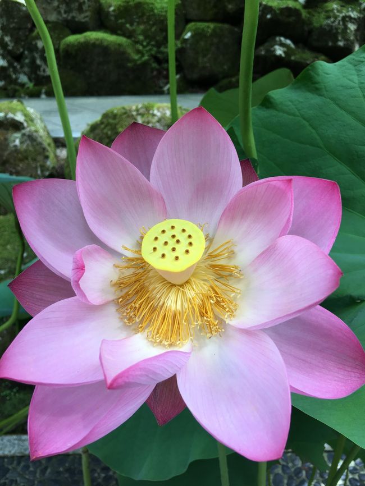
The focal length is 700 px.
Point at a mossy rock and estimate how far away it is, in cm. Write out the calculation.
Position in the image: (127, 117)
Opposite edges: (82, 132), (186, 109)
Span in pixels = √((186 − 82)² + (132 − 109)²) = 107 px
Real span ≈ 33.0 cm
Depth = focal length × real span / span in pixels = 700 × 33.0 / 107 = 215.9 cm
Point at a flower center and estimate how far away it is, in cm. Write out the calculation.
Position in the image: (177, 284)
Opposite edges: (136, 329), (229, 241)
Span in pixels = √((229 − 136)² + (329 − 241)²) = 128 px
Real span ≈ 7.9 cm
Depth = focal length × real span / span in pixels = 700 × 7.9 / 128 = 43.2 cm
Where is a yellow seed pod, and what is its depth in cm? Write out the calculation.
Position in the image: (173, 248)
Opposite edges: (144, 259), (204, 237)
Span in pixels = √((204 − 144)² + (259 − 237)²) = 64 px
Real span ≈ 3.7 cm
Depth = focal length × real span / span in pixels = 700 × 3.7 / 64 = 40.5 cm
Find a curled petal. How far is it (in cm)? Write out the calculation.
Position in the image: (77, 416)
Opposite edges: (28, 432), (150, 391)
Span in pixels = √((150 − 28)² + (432 − 391)²) = 129 px
Real span ≈ 6.7 cm
Depth = focal length × real span / span in pixels = 700 × 6.7 / 129 = 36.4 cm
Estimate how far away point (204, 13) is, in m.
3.818
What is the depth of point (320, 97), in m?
0.496
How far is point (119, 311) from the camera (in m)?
0.423
